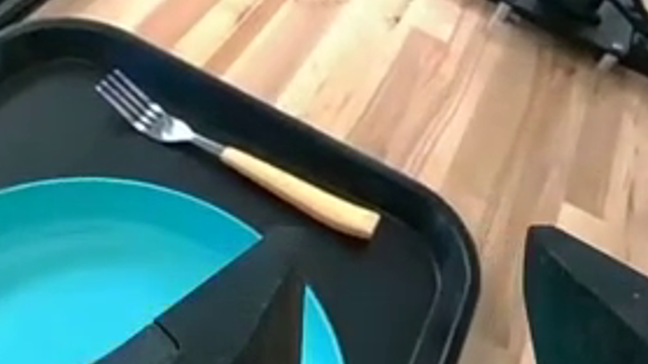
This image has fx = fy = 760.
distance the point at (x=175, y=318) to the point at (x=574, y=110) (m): 0.61
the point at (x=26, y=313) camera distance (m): 0.41
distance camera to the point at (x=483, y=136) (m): 0.59
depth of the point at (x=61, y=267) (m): 0.43
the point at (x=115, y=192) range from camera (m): 0.44
